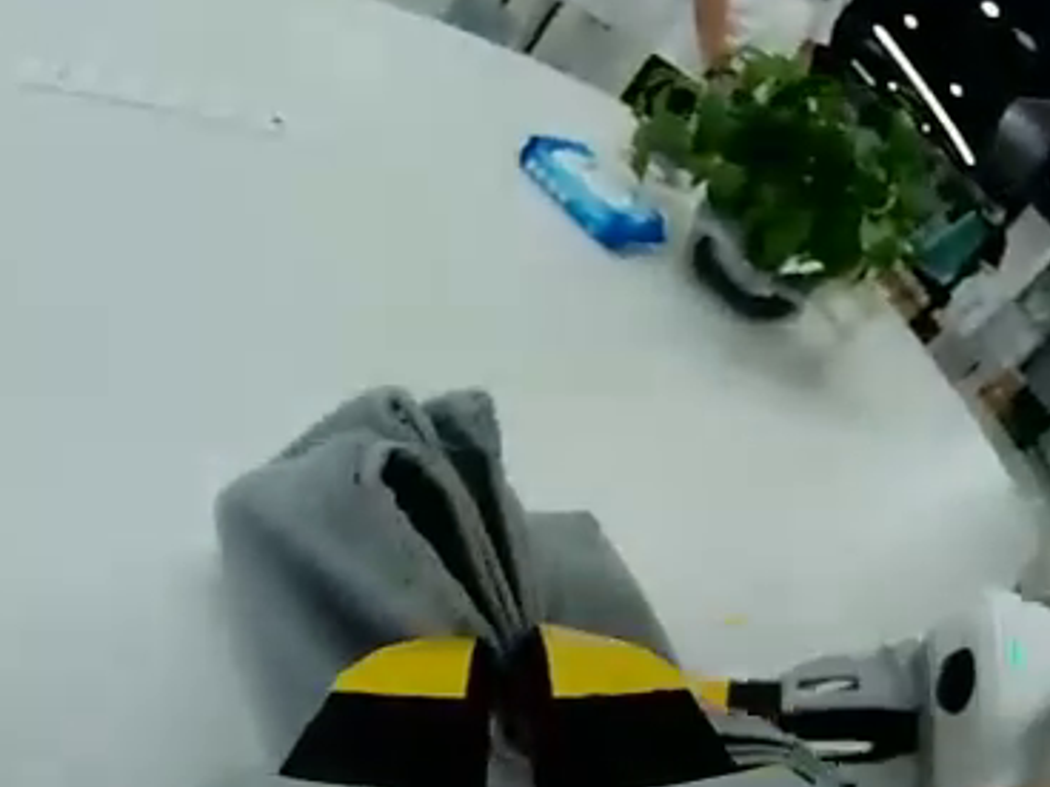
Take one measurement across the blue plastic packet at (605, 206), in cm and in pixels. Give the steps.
True span ≈ 17.8 cm
Opposite edges: (531, 138), (649, 246)
Apparent span = √((649 − 531)² + (246 − 138)²) = 160 px
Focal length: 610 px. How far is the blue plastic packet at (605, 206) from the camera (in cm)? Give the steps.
Distance = focal length × true span ÷ apparent span = 610 × 17.8 ÷ 160 = 67.9 cm
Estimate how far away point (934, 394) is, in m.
1.162
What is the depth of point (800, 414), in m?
0.609
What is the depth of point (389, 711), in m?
0.080
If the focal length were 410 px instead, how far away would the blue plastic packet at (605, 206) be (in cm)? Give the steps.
Distance = focal length × true span ÷ apparent span = 410 × 17.8 ÷ 160 = 45.6 cm
